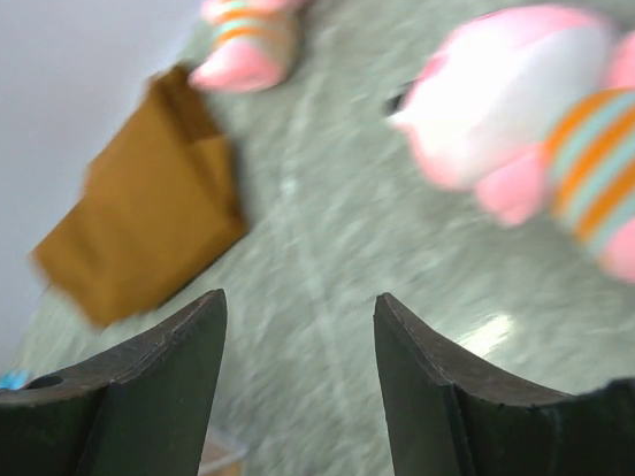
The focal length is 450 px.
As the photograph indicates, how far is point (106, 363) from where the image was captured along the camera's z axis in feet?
0.282

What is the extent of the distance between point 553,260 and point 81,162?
1.938 feet

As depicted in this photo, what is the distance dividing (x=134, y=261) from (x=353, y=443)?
31.4 cm

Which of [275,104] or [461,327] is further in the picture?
[275,104]

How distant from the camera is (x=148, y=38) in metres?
0.539

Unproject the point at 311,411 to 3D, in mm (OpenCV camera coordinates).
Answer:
(-6, 152, 392)

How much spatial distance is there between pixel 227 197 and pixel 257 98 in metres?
0.110

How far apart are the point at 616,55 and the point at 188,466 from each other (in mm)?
269

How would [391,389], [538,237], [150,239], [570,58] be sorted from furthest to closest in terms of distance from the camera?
1. [150,239]
2. [538,237]
3. [570,58]
4. [391,389]

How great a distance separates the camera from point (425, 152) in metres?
0.270

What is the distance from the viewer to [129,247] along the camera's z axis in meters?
0.514

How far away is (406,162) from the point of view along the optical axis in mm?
356

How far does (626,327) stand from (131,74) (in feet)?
1.871

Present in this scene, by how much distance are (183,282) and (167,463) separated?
424mm

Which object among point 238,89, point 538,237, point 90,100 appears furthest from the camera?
point 90,100

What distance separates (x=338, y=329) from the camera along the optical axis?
15.01 inches

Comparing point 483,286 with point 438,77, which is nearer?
point 438,77

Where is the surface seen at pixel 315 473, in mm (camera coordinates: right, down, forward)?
(-2, 202, 382)

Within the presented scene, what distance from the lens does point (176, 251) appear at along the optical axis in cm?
48.0

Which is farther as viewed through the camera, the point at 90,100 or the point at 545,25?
the point at 90,100

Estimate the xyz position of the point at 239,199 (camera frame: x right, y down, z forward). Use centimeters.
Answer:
(-8.1, -4.0, 47.1)

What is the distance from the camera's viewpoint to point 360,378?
1.193ft

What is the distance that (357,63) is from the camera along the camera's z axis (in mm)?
396
